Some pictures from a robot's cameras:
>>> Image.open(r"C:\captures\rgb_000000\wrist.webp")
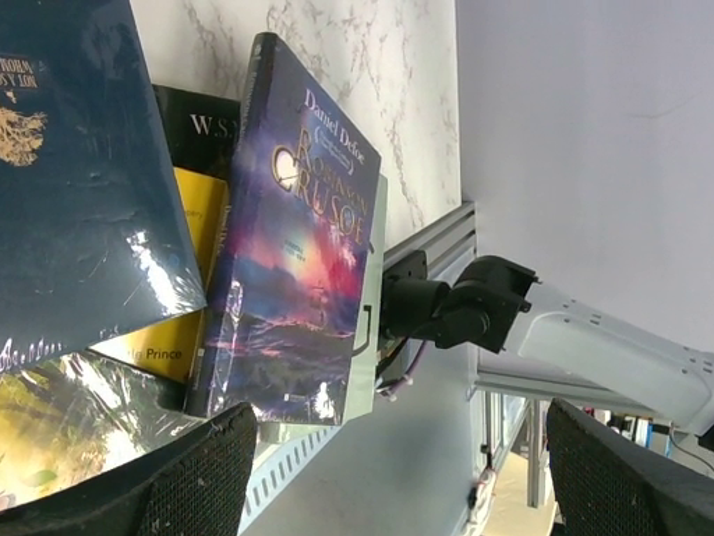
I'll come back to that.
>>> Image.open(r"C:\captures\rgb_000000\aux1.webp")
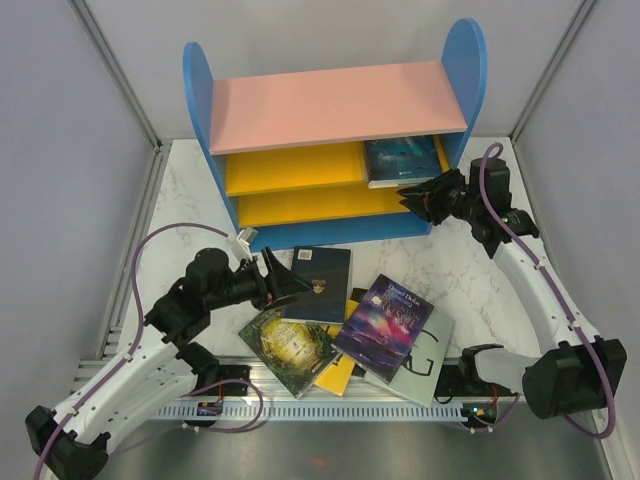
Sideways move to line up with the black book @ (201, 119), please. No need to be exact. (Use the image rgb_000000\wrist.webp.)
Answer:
Left: 0.11 m
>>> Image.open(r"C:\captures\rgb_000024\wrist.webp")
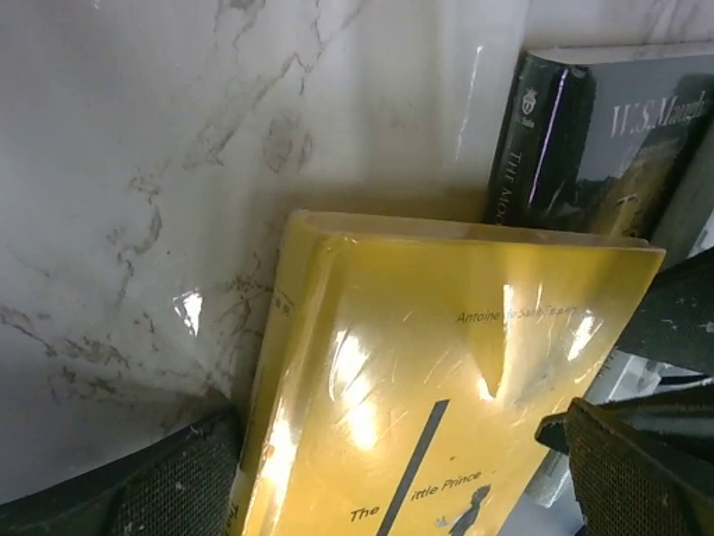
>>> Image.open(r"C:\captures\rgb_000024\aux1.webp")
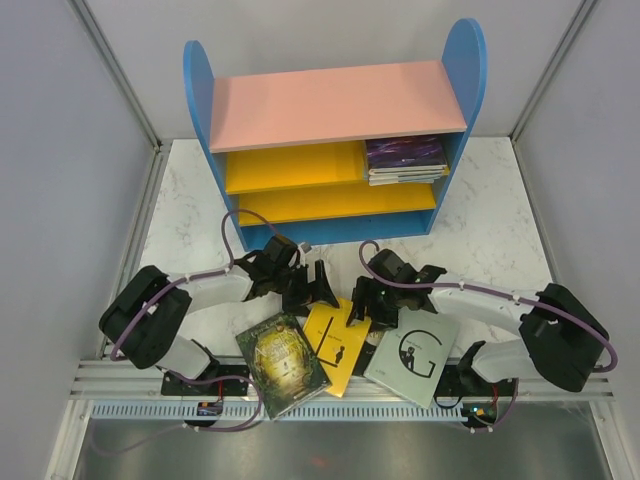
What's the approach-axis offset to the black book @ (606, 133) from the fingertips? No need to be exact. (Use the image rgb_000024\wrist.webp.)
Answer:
~0.08 m
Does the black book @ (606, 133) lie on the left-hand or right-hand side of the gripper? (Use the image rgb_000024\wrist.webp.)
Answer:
Right
